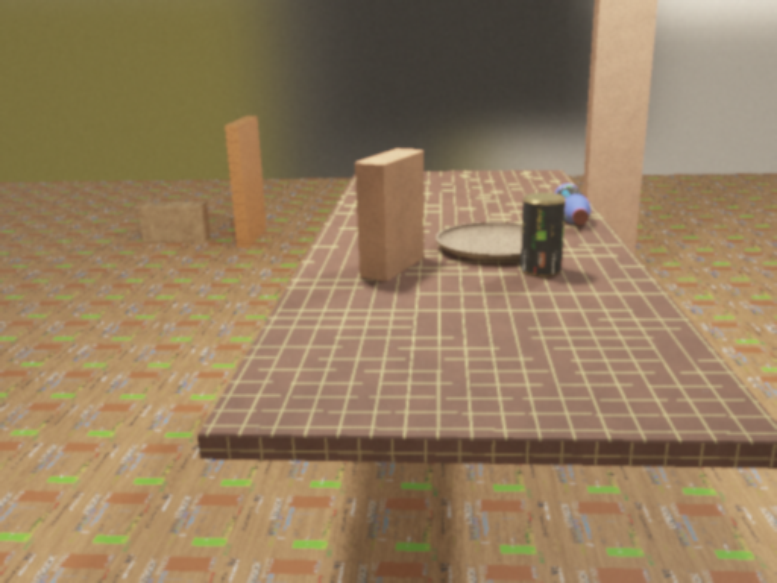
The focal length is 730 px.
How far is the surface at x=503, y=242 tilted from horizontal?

1 degree.

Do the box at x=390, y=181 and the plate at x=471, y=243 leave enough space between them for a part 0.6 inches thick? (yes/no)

Yes.

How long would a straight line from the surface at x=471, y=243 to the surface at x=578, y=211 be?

9.0 inches.

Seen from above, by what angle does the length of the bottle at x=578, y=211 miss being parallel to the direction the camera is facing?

5 degrees.

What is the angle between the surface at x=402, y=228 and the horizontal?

90 degrees.

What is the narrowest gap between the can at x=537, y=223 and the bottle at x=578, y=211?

9.0 inches.

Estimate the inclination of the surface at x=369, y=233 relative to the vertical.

0 degrees.

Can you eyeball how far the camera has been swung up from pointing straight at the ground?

70 degrees.

